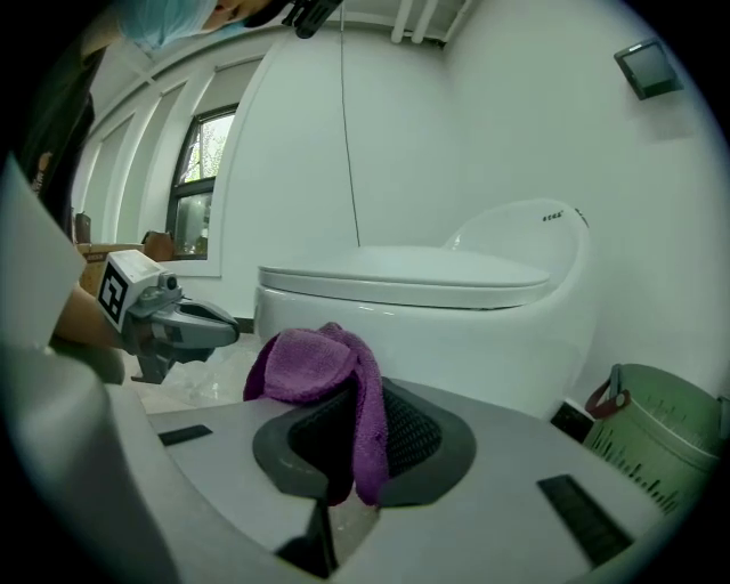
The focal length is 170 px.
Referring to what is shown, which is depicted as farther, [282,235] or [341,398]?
[282,235]

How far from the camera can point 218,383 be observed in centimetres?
45.6

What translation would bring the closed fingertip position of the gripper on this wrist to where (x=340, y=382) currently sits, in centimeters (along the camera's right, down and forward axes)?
(-0.9, 0.0, -1.2)

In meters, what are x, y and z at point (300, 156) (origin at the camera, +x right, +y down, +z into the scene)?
(-0.384, -0.780, 0.810)

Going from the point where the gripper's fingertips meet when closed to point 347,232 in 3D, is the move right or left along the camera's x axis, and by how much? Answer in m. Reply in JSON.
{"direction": "left", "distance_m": 0.101}

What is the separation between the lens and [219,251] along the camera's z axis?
811 millimetres

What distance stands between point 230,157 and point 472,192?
4.934 feet

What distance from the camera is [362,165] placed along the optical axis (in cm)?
85.6

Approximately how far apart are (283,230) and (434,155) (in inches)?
40.49

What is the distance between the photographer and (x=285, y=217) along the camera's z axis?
0.851m

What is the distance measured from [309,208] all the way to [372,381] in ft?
3.186

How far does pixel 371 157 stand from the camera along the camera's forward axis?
2.803 feet

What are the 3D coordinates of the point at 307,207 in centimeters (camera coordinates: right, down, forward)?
(-32.6, -46.4, 85.8)

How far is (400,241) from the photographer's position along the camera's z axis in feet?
3.080

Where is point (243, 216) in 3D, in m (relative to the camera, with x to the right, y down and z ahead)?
(-0.706, -0.434, 0.816)

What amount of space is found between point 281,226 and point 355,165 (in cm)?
53.8

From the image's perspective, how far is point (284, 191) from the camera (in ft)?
2.723

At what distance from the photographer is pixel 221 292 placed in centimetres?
84.5

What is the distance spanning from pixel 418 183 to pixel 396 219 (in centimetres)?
27.6

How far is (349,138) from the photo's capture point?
2.698ft

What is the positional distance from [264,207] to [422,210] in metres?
0.906

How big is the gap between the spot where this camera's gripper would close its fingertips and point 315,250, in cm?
88.0

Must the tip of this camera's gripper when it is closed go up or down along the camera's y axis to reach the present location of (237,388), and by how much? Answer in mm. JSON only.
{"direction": "down", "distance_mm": 274}
